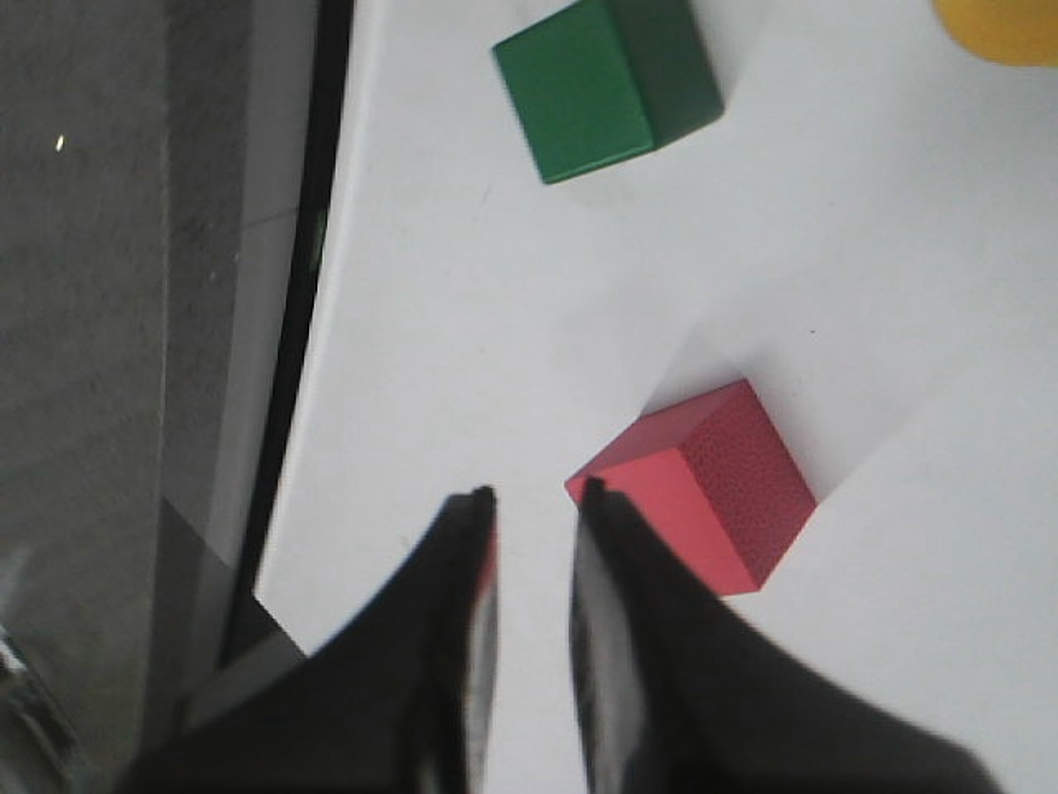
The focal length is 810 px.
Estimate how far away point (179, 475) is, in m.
0.501
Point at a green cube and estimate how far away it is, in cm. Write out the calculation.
Position in the image: (612, 81)
Endpoints: (516, 110), (703, 44)
Span in pixels = sqrt((703 - 516)**2 + (110 - 44)**2) = 198 px
Real span ~ 6.4 cm
Depth = focal length * real span / span in pixels = 810 * 6.4 / 198 = 26.2 cm
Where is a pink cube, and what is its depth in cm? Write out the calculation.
Position in the image: (706, 470)
Endpoints: (635, 423), (798, 532)
Span in pixels = sqrt((798 - 635)**2 + (532 - 423)**2) = 196 px
Real span ~ 7.5 cm
Depth = focal length * real span / span in pixels = 810 * 7.5 / 196 = 31.0 cm
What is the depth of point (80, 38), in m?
0.334
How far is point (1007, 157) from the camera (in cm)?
23.5
